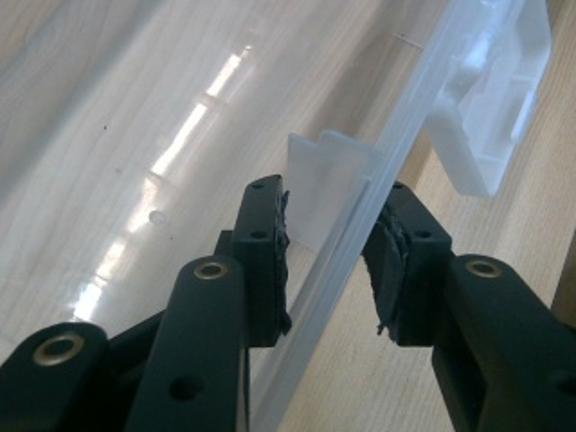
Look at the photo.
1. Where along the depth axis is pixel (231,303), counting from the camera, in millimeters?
approx. 67 millimeters
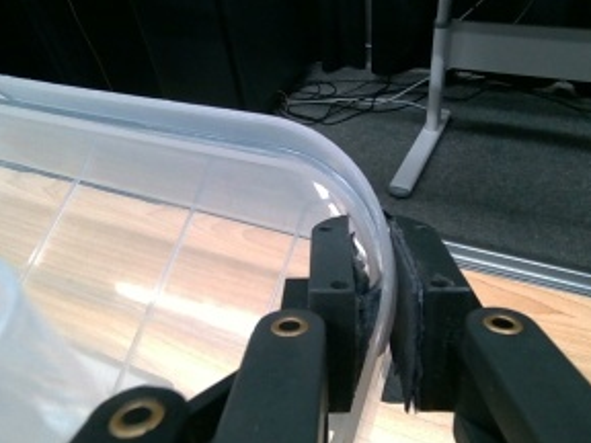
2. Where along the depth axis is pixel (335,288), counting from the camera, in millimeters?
approx. 79 millimeters
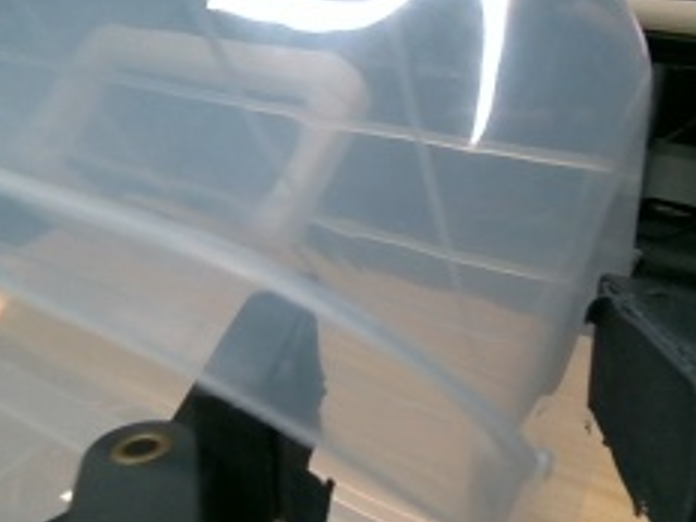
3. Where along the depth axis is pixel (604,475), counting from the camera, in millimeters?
approx. 374 millimeters
